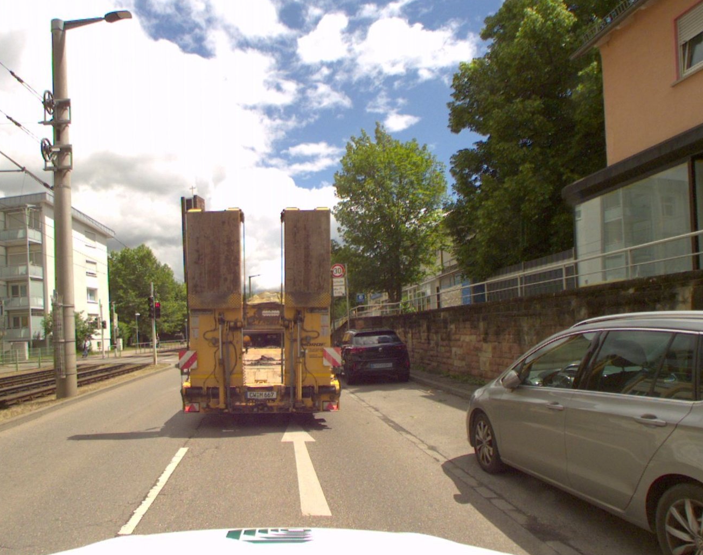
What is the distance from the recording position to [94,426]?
800 centimetres

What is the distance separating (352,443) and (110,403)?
6.64 meters

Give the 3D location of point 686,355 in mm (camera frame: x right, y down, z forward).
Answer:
(1929, 479, 3469)

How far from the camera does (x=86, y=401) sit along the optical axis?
434 inches

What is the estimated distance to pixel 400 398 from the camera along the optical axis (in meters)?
11.5

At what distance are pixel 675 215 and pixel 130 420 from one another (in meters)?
11.1

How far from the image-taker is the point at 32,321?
3946cm

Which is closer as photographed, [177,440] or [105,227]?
[177,440]

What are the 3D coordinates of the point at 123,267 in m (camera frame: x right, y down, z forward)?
(-28.58, -1.35, 61.37)

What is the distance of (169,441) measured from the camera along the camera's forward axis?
6.94 m

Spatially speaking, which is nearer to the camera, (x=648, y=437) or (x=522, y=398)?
(x=648, y=437)

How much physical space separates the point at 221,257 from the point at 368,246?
1734 centimetres

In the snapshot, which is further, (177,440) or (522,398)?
(177,440)

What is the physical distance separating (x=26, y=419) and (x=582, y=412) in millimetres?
8749

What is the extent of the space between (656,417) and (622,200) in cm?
1125

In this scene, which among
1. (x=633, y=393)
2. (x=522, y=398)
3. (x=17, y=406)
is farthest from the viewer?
(x=17, y=406)

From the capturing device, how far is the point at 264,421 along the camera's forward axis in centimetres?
868

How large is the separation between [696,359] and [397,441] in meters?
4.30

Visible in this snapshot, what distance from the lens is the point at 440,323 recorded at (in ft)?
49.6

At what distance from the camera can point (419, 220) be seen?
2889cm

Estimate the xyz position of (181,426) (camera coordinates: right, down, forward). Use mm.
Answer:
(-2828, 2412, 8034)

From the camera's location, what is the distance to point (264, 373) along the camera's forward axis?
8.88 m

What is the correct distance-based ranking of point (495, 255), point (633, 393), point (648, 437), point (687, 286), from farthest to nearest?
point (495, 255)
point (687, 286)
point (633, 393)
point (648, 437)
